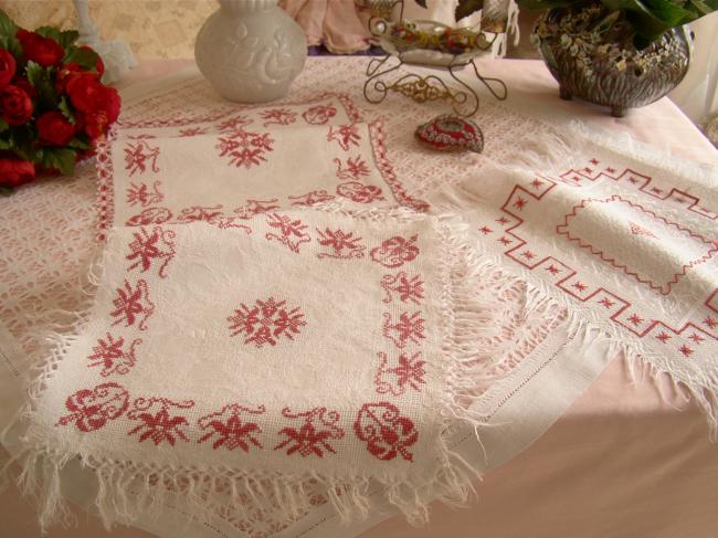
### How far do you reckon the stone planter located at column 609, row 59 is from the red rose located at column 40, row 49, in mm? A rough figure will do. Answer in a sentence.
The stone planter located at column 609, row 59 and the red rose located at column 40, row 49 sit about 683 millimetres from each other.

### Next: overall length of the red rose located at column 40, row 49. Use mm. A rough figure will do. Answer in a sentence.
From one end to the other, the red rose located at column 40, row 49 is roughly 59 millimetres.

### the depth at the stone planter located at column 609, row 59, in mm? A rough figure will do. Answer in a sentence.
From the viewpoint of this photo, the stone planter located at column 609, row 59 is 1239 millimetres away.

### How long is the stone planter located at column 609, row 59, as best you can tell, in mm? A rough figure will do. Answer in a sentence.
End to end, the stone planter located at column 609, row 59 spans about 195 millimetres.

